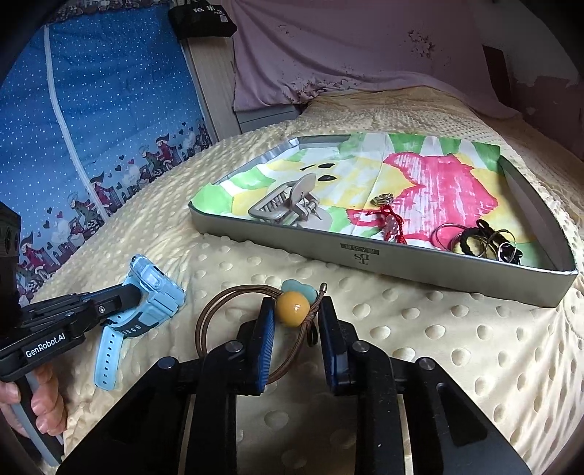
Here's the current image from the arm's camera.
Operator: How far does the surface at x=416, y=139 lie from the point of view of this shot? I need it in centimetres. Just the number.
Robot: 26.3
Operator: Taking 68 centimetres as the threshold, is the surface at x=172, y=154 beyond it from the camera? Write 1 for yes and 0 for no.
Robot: 1
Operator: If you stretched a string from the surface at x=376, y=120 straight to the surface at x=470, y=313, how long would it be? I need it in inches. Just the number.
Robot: 23.1
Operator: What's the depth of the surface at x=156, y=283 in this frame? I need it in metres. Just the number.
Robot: 0.130
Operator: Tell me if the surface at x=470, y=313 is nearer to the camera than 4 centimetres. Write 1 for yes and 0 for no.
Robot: 0
